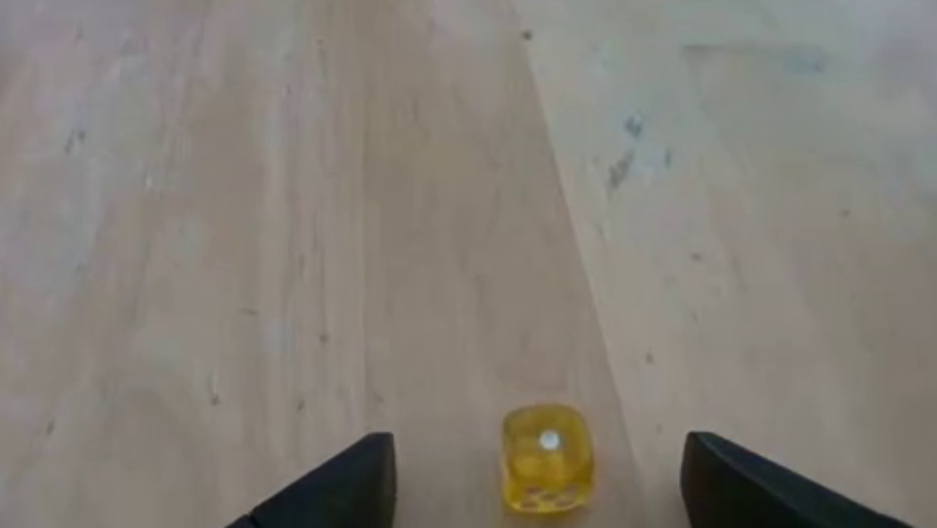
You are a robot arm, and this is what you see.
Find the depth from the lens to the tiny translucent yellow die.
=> 10.3 cm
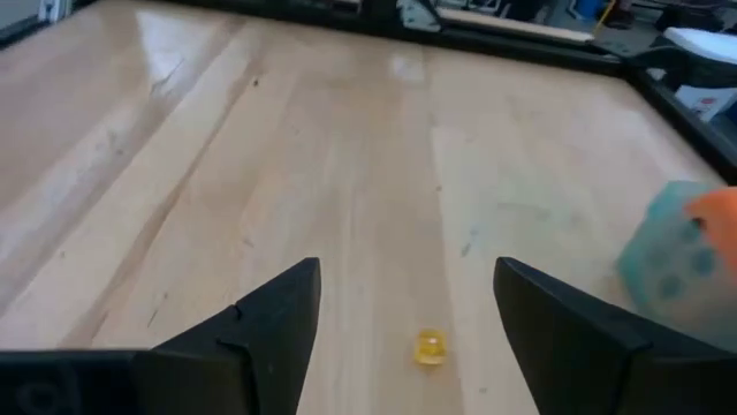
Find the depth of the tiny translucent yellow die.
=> 19.2 cm
